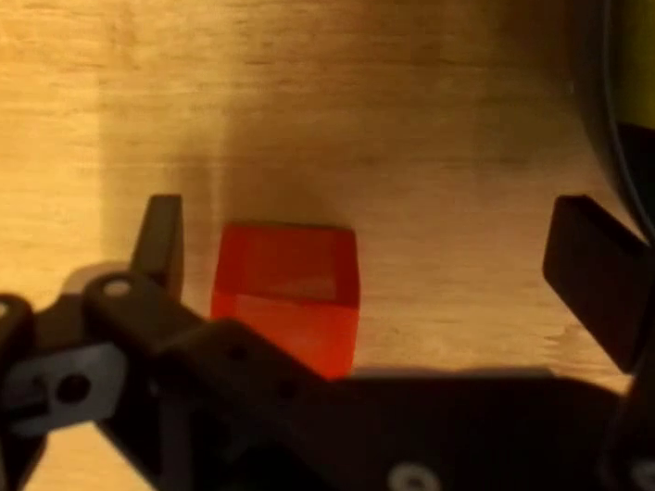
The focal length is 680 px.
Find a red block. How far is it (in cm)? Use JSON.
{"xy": [286, 277], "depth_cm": 18.6}
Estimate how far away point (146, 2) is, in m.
0.191
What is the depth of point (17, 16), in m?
0.193
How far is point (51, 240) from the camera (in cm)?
21.4
